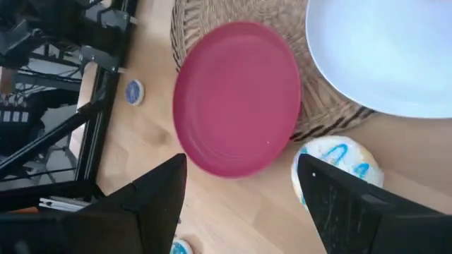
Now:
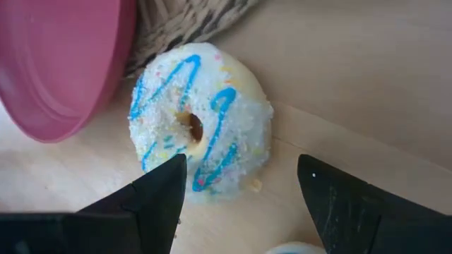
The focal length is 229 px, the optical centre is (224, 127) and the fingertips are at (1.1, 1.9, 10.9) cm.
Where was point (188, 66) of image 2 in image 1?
[340, 149]
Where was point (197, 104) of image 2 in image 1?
[345, 168]
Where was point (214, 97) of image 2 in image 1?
[356, 166]
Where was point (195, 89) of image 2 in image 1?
[344, 161]
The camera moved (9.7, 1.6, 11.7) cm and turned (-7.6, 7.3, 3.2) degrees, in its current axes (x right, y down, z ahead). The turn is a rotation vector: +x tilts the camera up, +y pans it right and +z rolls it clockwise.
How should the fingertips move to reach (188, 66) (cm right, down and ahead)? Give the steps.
Match in image 1: (340, 149)
Lens distortion: small
Without the rotation = (340, 149) rotated by (7.6, -7.3, -3.2) degrees = (305, 113)
Shift in x = 305 - 188 = 117 px
Pixels from centre = 305 - 224 = 81 px
Depth = (focal length · move right - pixels from centre · move ahead) / shift = (229 · 9.7 - 81 · 11.7) / 117 = (2221.3 - 947.7) / 117 = 1273.6 / 117 = 10.9 cm
Right of the camera = (x - centre x) · depth / focal length = (188 - 224) · 10.9 / 229 = -1.7 cm
Down from the camera = (y - centre y) · depth / focal length = (66 - 127) · 10.9 / 229 = -2.9 cm
From the fingertips = (right, down, depth) - fingertips = (-1.7, -2.9, 10.9) - (1.1, 1.9, 10.9) = (-2.8, -4.8, 0.0) cm
Between the fingers? no
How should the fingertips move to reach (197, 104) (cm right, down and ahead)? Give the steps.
Match in image 1: (345, 168)
Lens distortion: small
Without the rotation = (345, 168) rotated by (7.6, -7.3, -3.2) degrees = (310, 130)
Shift in x = 310 - 197 = 113 px
Pixels from centre = 310 - 224 = 86 px
Depth = (focal length · move right - pixels from centre · move ahead) / shift = (229 · 9.7 - 86 · 11.7) / 113 = (2221.3 - 1006.2) / 113 = 1215.1 / 113 = 10.8 cm
Right of the camera = (x - centre x) · depth / focal length = (197 - 224) · 10.8 / 229 = -1.3 cm
Down from the camera = (y - centre y) · depth / focal length = (104 - 127) · 10.8 / 229 = -1.1 cm
From the fingertips = (right, down, depth) - fingertips = (-1.3, -1.1, 10.8) - (1.1, 1.9, 10.9) = (-2.4, -3.0, -0.1) cm
Between the fingers? no
